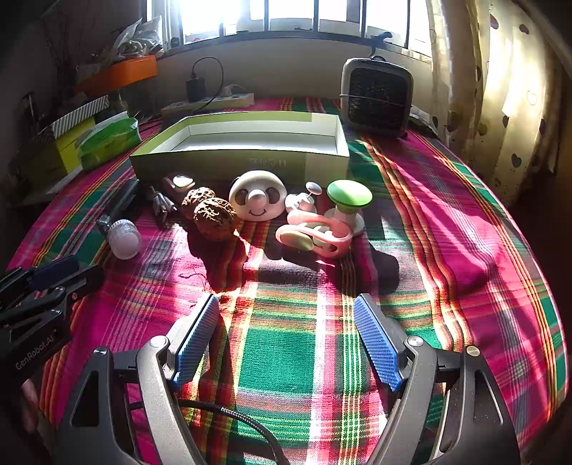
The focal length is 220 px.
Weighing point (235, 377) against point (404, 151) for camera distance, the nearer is point (235, 377).
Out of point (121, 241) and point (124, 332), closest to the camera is point (124, 332).
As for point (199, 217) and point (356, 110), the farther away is point (356, 110).
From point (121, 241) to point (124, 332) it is 67 millimetres.
